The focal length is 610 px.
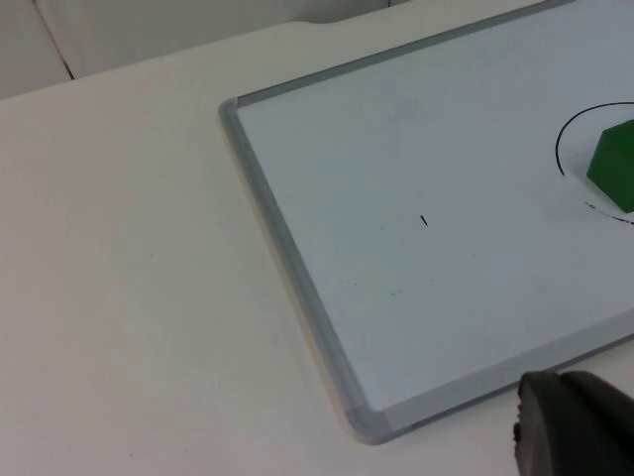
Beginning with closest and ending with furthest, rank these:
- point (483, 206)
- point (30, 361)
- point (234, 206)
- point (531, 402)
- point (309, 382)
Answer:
point (531, 402) < point (309, 382) < point (30, 361) < point (483, 206) < point (234, 206)

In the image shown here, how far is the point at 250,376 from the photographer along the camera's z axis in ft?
1.421

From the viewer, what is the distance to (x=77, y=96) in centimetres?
68.2

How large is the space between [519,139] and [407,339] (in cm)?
23.6

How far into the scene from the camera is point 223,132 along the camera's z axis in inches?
24.20

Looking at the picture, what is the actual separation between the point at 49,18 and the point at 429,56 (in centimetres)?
40.9

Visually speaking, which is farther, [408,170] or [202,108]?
[202,108]

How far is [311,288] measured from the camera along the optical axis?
47.5 centimetres

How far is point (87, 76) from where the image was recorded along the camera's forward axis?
0.707 m

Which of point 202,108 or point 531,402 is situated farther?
point 202,108

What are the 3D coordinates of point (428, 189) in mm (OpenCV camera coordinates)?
(93, -51, 529)

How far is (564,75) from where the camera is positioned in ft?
1.996

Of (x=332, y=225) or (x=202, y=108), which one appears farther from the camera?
(x=202, y=108)

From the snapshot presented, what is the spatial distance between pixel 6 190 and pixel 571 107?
543mm

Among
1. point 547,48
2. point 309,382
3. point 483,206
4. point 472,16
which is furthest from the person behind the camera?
point 472,16

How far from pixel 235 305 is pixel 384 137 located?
0.734 feet

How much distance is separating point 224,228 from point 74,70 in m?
0.326

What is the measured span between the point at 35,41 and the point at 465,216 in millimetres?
504

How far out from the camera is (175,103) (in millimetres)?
655

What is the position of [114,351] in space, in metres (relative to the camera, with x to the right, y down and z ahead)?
(-0.155, 0.077, 0.459)

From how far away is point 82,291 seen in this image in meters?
0.500

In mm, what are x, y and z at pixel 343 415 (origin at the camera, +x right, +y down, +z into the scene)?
(15, 111, 406)

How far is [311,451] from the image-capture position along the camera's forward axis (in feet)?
1.291
